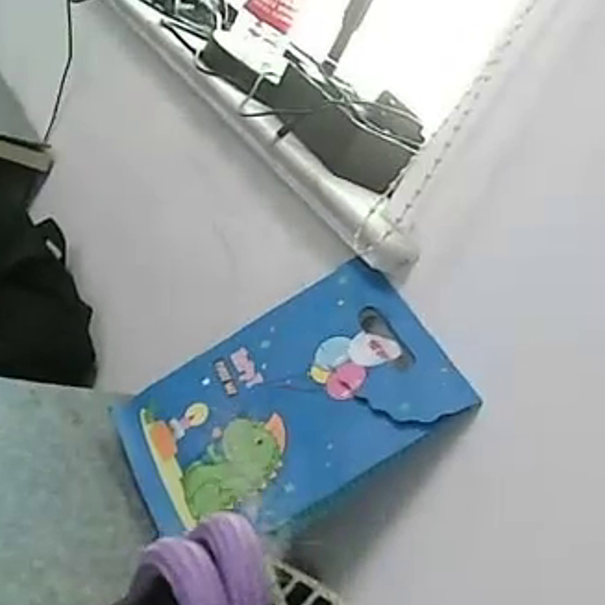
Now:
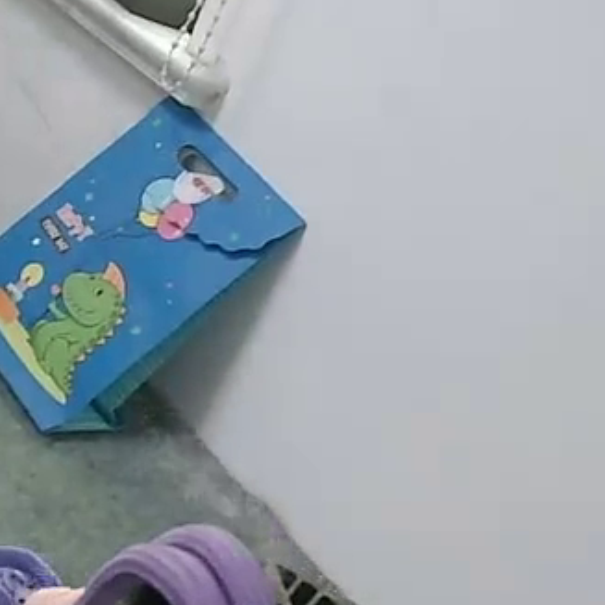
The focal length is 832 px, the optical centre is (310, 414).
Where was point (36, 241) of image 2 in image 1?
[206, 381]
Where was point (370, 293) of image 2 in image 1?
[546, 487]
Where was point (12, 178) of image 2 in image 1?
[194, 313]
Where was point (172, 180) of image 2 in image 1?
[349, 339]
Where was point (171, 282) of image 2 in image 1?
[332, 443]
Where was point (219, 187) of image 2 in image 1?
[395, 353]
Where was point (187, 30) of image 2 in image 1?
[387, 196]
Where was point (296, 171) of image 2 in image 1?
[479, 347]
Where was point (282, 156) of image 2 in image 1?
[466, 330]
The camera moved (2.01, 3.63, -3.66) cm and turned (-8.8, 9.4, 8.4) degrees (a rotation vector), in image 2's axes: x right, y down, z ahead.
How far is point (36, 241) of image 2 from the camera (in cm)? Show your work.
In image 1: (206, 381)
Lens distortion: small
Corrected for the turn = (206, 381) rotated by (8.8, -9.4, -8.4) degrees = (47, 275)
Parallax in y = 275 - 241 = 34 px
Pixels from centre = 275 - 414 = -139 px
Depth = (focal length * move down - pixels from centre * move ahead) / parallax = (832 * 3.63 - (-139) * (-3.66)) / 34 = (3020.16 - 508.74) / 34 = 2511.42 / 34 = 73.9 cm
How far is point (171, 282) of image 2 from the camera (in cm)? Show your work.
In image 1: (332, 443)
Lens distortion: small
Corrected for the turn = (332, 443) rotated by (8.8, -9.4, -8.4) degrees = (189, 321)
Parallax in y = 321 - 282 = 39 px
Pixels from centre = 321 - 414 = -93 px
Depth = (focal length * move down - pixels from centre * move ahead) / parallax = (832 * 3.63 - (-93) * (-3.66)) / 39 = (3020.16 - 340.38) / 39 = 2679.78 / 39 = 68.7 cm
